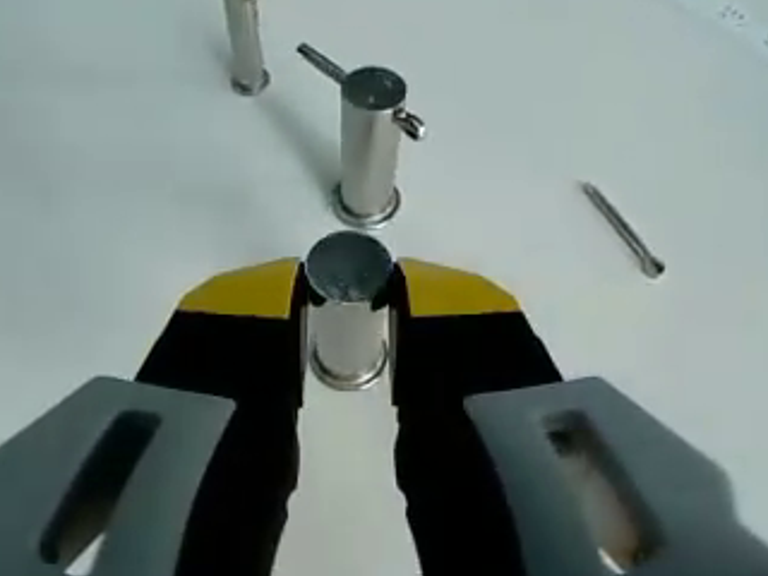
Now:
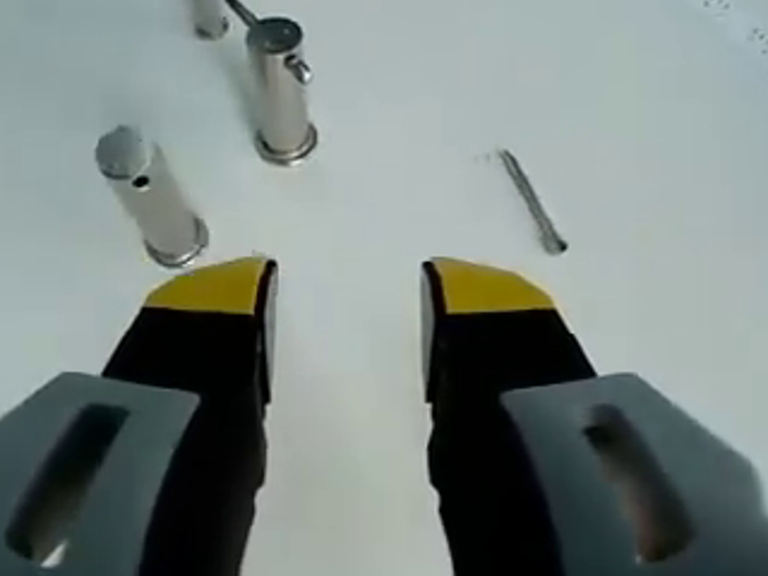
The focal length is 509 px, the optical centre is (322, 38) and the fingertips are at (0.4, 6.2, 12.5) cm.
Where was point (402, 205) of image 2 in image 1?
[496, 247]
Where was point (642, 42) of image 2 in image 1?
[679, 60]
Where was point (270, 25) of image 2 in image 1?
[367, 76]
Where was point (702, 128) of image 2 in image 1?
[749, 136]
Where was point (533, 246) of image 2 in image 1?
[628, 270]
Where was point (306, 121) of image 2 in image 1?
[391, 184]
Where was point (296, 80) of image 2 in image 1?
[406, 137]
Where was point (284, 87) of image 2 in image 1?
[380, 146]
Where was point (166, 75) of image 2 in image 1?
[209, 132]
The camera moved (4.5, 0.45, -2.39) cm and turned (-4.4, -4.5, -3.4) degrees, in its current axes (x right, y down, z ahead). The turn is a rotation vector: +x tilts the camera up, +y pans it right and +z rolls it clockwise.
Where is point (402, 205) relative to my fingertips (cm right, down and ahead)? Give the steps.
In image 1: (496, 247)
Lens distortion: too large to triangulate
Depth by eye ≈ 19.5 cm
Right of the camera ≈ 3.2 cm
Down from the camera ≈ 6.7 cm
Offset = (right, down, depth) - fingertips = (3.2, 6.7, 19.5) - (0.4, 6.2, 12.5) = (2.8, 0.5, 7.0) cm
Is that point where the fingertips would close? no
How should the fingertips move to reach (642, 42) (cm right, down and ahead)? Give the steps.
In image 1: (679, 60)
Lens distortion: too large to triangulate
Depth by eye ≈ 26.1 cm
Right of the camera ≈ 19.1 cm
Down from the camera ≈ 0.2 cm
Offset = (right, down, depth) - fingertips = (19.1, 0.2, 26.1) - (0.4, 6.2, 12.5) = (18.7, -6.0, 13.6) cm
Is that point where the fingertips would close? no
